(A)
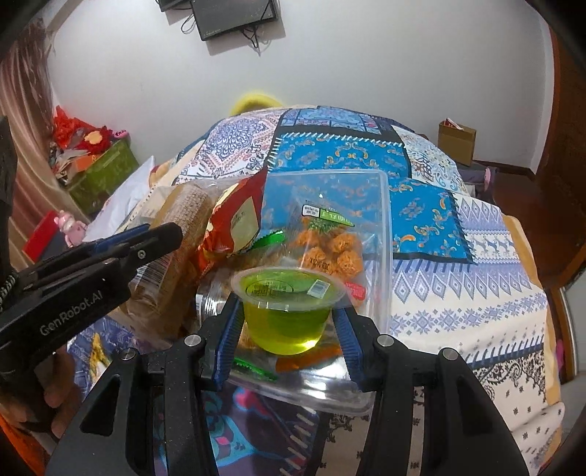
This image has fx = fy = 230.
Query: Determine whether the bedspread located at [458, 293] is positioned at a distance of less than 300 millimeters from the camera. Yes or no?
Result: yes
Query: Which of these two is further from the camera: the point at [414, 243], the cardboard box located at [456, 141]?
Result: the cardboard box located at [456, 141]
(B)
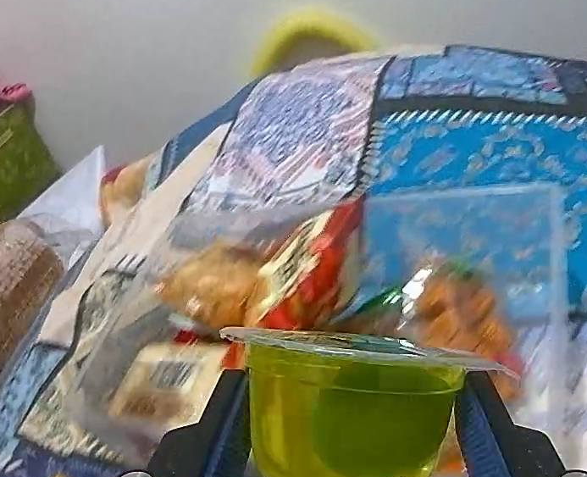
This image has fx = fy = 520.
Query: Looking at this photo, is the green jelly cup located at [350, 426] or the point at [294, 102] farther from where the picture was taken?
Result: the point at [294, 102]
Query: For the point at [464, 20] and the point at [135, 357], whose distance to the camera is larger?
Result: the point at [464, 20]
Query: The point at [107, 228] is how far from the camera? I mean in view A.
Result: roughly 672 millimeters
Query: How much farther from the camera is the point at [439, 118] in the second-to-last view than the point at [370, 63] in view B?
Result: 360 millimeters
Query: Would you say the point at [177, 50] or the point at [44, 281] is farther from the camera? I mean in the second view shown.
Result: the point at [177, 50]
